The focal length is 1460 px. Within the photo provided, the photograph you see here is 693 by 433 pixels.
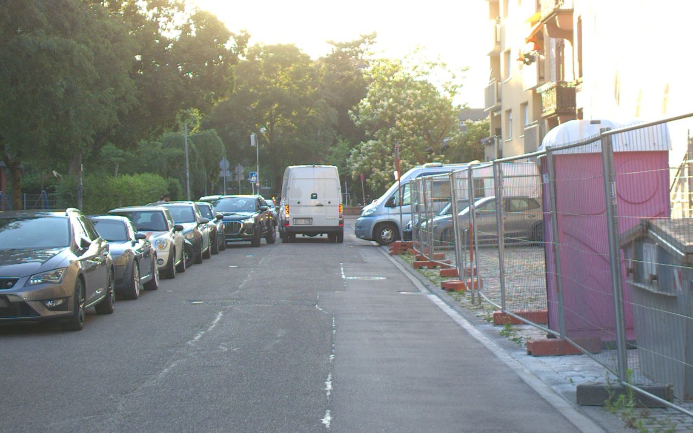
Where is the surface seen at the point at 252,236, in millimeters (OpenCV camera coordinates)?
(-2850, 597, 44174)

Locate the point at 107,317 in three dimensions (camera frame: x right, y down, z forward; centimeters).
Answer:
(-317, 132, 1933)

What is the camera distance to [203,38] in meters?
55.4

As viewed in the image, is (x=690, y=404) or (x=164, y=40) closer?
(x=690, y=404)

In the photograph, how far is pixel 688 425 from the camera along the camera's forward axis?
973 centimetres

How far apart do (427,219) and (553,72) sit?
777 inches

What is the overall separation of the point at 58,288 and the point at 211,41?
38.7 m

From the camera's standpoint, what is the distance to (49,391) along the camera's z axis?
455 inches

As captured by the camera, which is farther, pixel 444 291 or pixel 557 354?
pixel 444 291

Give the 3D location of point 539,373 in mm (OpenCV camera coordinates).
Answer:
(1727, 1394, 13009)

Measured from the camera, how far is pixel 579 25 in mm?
48272

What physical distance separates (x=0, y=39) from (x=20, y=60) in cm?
169

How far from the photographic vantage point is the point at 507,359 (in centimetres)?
1428

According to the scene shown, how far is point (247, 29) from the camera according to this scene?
5471cm

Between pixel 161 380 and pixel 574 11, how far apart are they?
125ft

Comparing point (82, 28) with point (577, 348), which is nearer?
point (577, 348)

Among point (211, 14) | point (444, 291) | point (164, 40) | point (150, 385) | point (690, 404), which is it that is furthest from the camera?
point (211, 14)

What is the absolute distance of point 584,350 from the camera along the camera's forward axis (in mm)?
13935

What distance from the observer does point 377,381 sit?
1236 centimetres

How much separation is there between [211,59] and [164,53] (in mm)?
2638

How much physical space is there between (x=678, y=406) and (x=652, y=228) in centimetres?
194

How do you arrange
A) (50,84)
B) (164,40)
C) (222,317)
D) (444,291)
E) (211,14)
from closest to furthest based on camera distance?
(222,317) < (444,291) < (50,84) < (164,40) < (211,14)

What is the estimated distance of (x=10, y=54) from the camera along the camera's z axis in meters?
27.7
